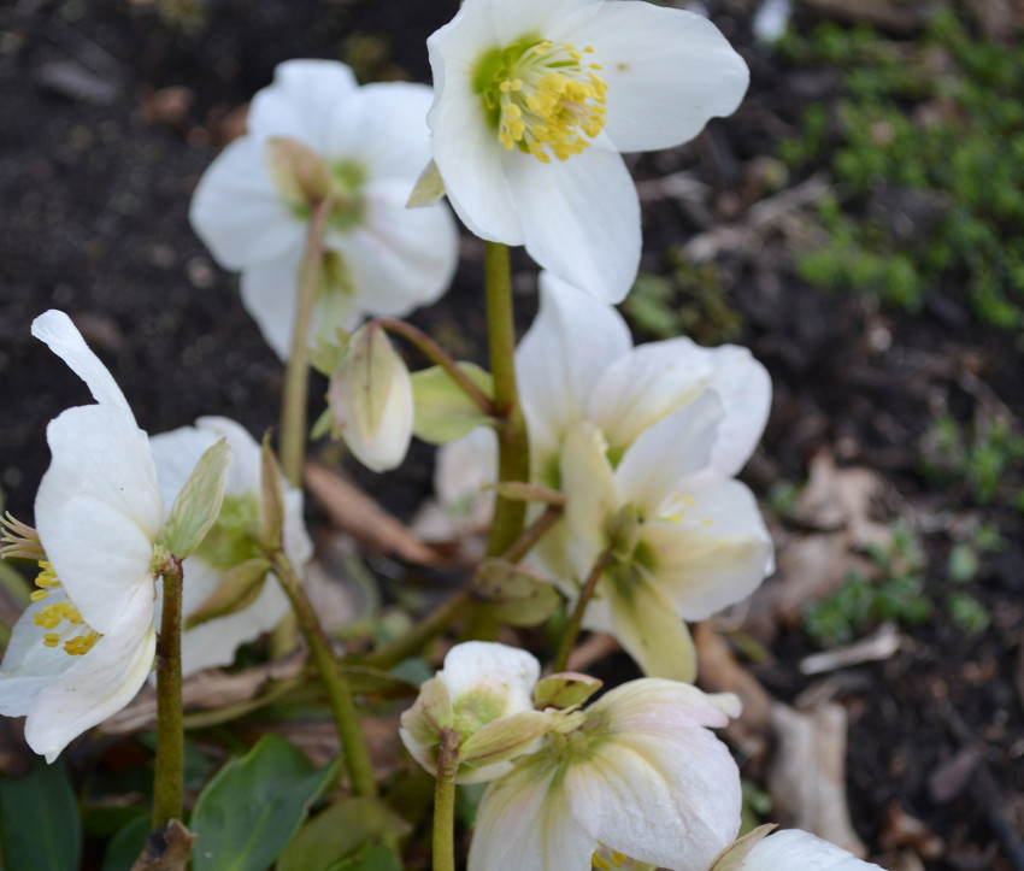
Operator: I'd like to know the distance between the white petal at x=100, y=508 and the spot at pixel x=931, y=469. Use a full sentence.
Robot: The distance of the white petal at x=100, y=508 from the spot at pixel x=931, y=469 is about 13.7 inches.
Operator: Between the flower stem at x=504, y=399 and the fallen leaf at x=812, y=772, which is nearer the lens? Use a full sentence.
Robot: Between the fallen leaf at x=812, y=772 and the flower stem at x=504, y=399, the one that comes first in depth is the flower stem.
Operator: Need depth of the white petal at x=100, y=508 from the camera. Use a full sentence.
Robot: In this image, the depth of the white petal at x=100, y=508 is roughly 12.0 inches.
